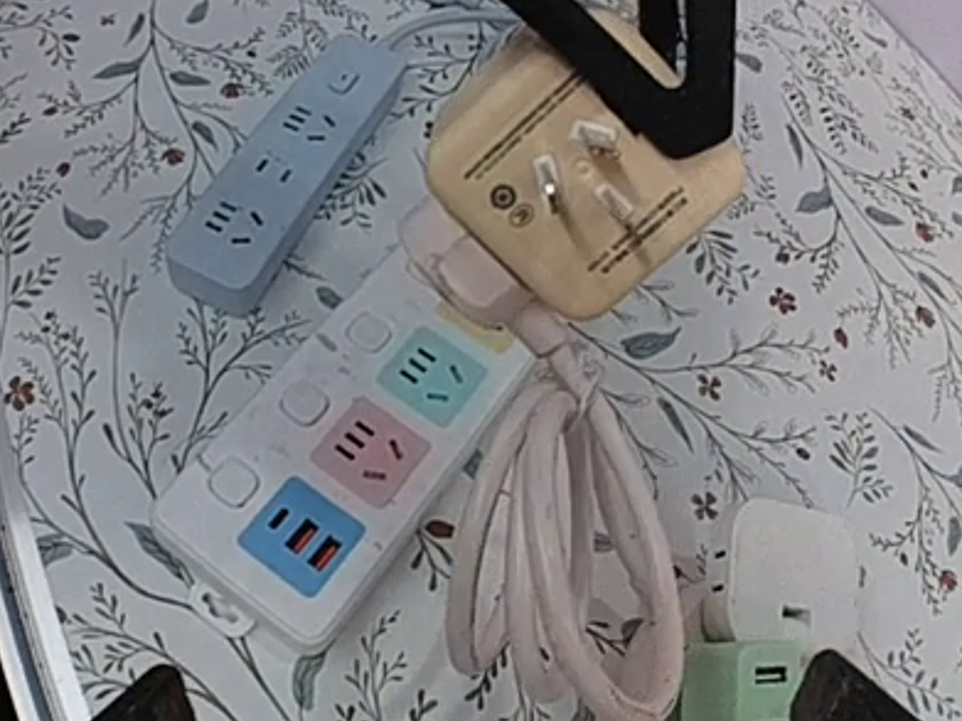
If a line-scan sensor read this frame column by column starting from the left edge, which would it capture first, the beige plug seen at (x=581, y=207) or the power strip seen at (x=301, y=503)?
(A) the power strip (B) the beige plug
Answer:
A
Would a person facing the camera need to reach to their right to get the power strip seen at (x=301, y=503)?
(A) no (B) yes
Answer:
B
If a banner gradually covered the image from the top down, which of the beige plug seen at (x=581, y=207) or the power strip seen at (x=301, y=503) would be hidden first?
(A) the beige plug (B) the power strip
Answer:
A
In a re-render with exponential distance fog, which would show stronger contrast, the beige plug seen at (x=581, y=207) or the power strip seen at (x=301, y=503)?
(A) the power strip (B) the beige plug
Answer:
B
